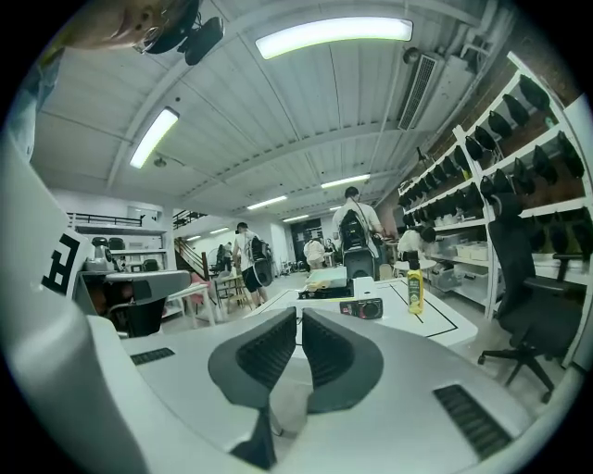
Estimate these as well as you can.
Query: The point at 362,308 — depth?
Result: I'd estimate 1.5 feet.
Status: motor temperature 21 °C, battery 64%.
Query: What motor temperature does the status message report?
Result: 21 °C
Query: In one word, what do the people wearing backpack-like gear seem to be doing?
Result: Working
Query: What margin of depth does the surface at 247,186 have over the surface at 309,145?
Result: The surface at 247,186 is farther by 4.8 feet.
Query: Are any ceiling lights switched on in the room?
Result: Yes, several ceiling lights are on.
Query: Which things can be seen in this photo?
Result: A dark two-jawed gripper, a white table, a yellow bottle, an office chair, shelves holding dark items, ceiling lights and several people are in view.
